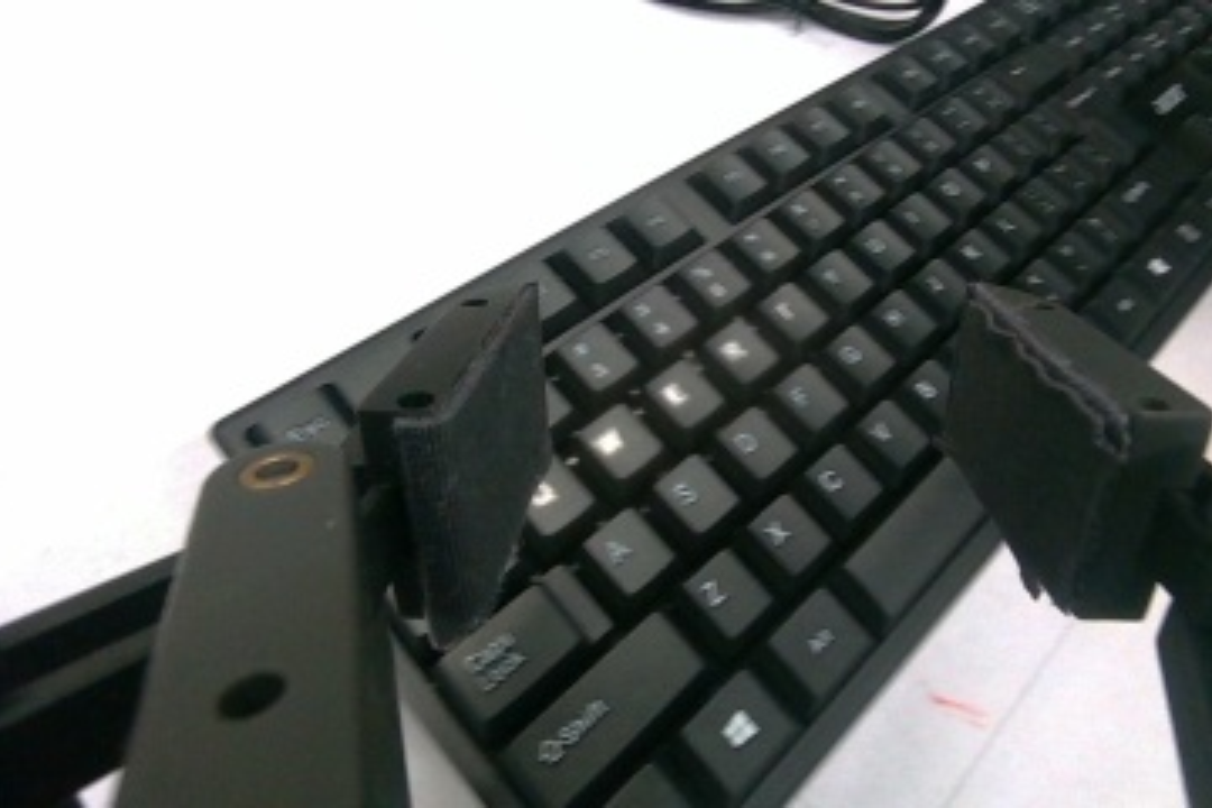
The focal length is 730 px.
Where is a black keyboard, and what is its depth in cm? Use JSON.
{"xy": [1058, 156], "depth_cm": 24.0}
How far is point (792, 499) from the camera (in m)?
0.16
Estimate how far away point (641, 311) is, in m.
0.17
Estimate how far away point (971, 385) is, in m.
0.10
